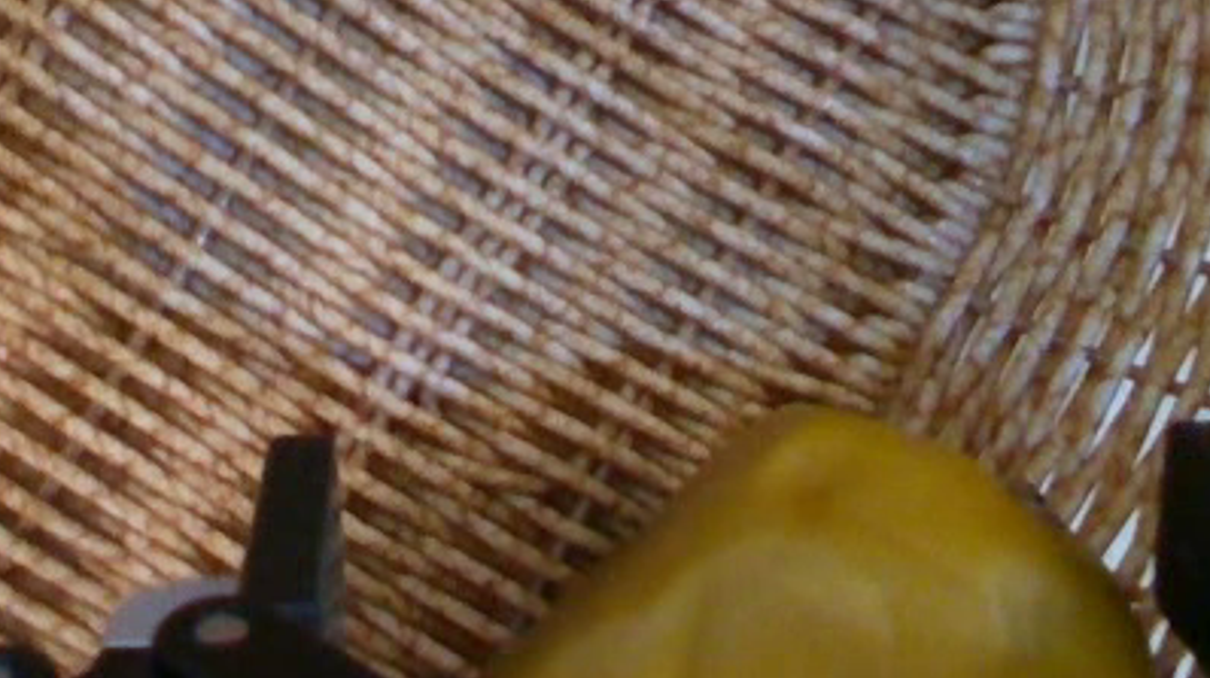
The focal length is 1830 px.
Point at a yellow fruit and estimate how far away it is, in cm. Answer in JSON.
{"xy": [837, 627], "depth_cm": 17.4}
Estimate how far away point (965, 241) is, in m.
0.23
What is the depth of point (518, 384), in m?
0.22
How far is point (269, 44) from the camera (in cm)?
21.9
